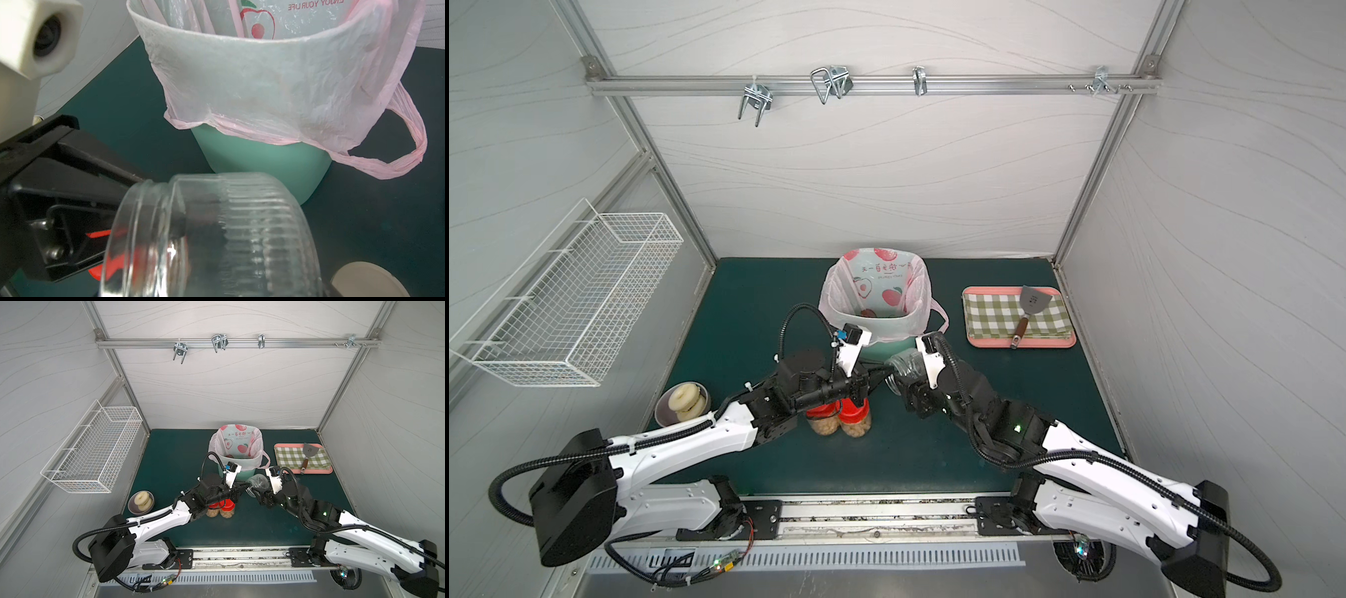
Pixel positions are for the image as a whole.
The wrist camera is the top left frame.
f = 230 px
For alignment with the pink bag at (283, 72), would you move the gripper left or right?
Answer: Right.
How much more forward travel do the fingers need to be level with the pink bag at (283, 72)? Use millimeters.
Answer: 80 millimeters.
